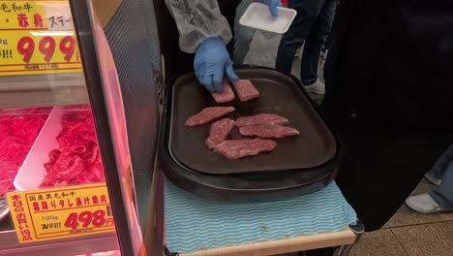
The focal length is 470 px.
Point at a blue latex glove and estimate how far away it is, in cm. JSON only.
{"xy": [213, 64], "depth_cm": 135.6}
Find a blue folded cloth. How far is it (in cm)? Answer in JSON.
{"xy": [250, 218], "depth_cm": 106.2}
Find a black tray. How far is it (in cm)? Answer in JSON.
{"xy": [254, 171], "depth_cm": 105.0}
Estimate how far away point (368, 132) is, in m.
1.42
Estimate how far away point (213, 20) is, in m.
1.45
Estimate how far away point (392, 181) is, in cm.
145.9
